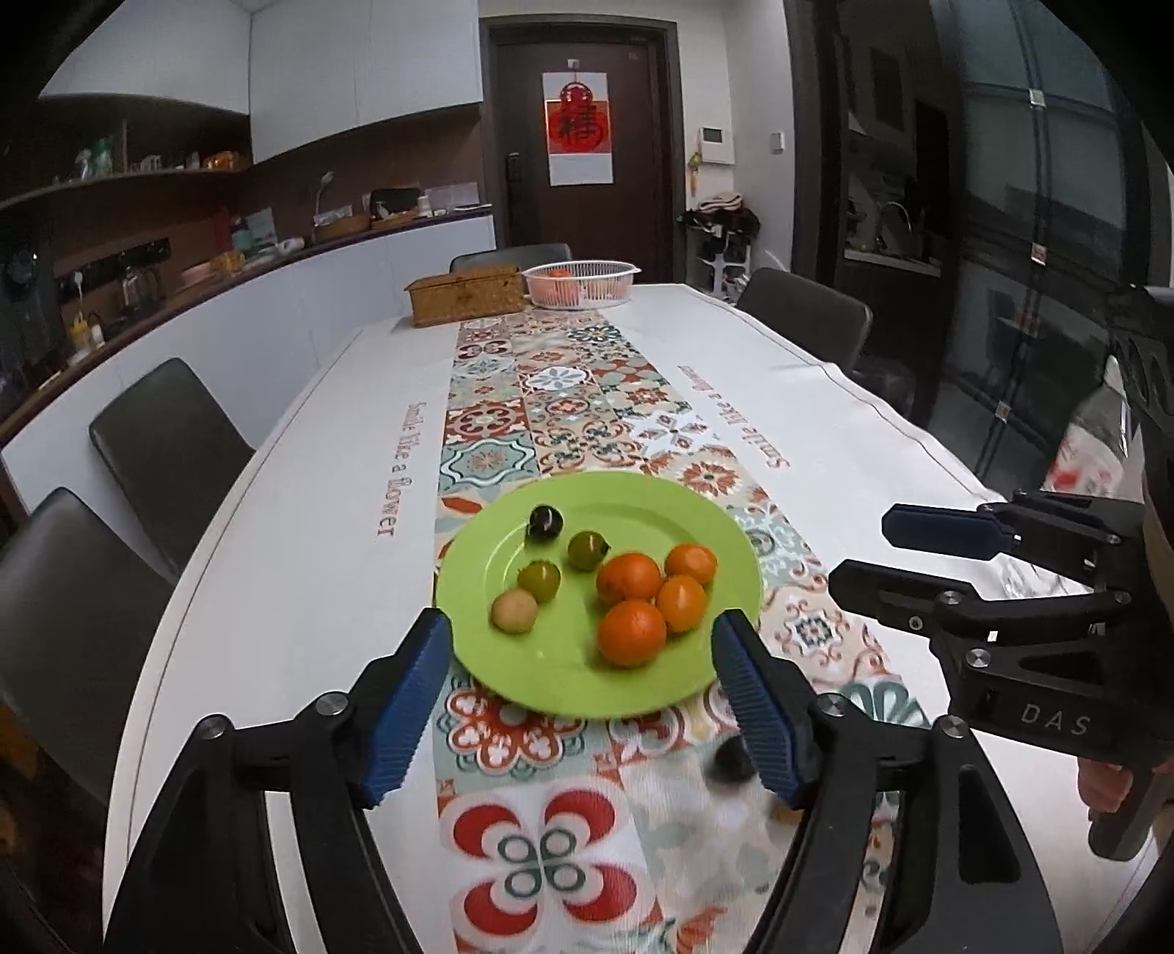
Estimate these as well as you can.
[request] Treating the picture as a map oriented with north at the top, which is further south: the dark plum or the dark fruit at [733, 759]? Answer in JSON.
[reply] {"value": "the dark fruit"}
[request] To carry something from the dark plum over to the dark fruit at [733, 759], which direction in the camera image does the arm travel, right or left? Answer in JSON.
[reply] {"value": "right"}
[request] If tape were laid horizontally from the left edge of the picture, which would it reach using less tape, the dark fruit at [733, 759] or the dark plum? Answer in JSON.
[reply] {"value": "the dark plum"}
